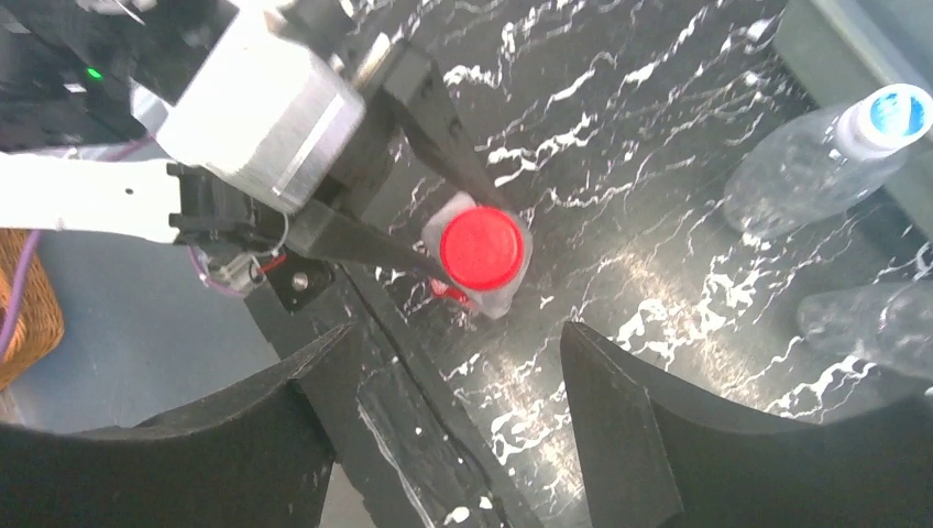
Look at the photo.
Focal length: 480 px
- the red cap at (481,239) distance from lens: 17.7 centimetres
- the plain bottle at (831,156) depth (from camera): 26.5 centimetres
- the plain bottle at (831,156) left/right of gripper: right
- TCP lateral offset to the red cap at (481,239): right by 0.8 centimetres
